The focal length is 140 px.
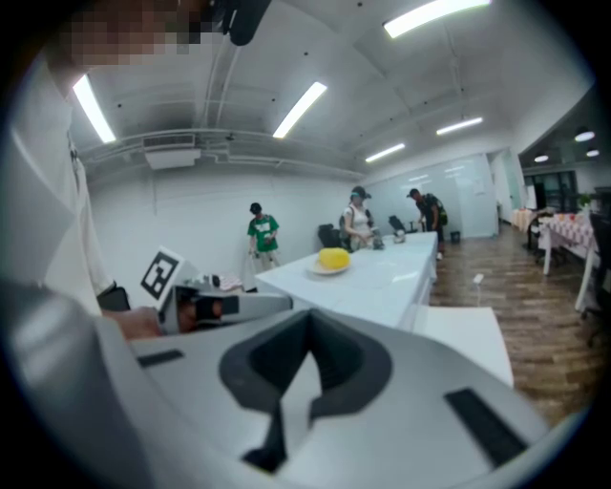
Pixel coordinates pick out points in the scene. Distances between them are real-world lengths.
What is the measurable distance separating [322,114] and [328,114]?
175 millimetres

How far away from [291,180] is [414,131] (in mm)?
4235

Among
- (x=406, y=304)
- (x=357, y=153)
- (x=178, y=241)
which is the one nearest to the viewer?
(x=406, y=304)

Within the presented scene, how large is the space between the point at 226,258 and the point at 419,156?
6122 millimetres

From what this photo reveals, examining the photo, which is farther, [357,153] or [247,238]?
[357,153]

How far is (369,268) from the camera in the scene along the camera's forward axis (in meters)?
0.325

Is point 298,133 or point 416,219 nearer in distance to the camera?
point 298,133

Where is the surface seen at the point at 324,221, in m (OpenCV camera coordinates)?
(0.441, -0.581, 4.283)

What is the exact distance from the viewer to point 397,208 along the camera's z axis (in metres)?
4.529

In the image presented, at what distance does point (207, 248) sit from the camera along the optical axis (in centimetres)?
252.1

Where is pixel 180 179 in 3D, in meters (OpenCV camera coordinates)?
(-2.610, -1.247, 2.222)

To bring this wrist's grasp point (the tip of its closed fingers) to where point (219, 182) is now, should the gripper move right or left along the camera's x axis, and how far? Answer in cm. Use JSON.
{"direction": "left", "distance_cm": 193.9}

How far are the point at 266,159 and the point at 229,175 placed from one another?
92.7 cm

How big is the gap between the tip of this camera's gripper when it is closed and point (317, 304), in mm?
130

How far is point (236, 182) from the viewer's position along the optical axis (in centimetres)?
290.9

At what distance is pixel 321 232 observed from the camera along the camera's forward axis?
3973 millimetres

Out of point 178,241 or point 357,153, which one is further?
point 357,153

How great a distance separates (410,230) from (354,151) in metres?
3.339

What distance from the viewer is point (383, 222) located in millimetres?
5023

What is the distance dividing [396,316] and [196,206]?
3370 millimetres

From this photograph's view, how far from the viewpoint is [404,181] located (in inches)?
164.10

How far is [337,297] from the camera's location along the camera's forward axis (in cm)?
23.1

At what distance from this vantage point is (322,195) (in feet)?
14.181

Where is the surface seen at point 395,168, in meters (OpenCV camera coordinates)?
(3.004, -2.505, 4.290)

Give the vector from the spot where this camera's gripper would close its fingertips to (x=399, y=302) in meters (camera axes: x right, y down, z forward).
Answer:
(0.130, 0.032, 0.063)

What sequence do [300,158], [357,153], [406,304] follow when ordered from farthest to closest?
[357,153] → [300,158] → [406,304]

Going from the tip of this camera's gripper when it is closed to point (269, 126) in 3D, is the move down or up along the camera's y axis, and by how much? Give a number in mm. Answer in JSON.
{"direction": "up", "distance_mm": 2721}
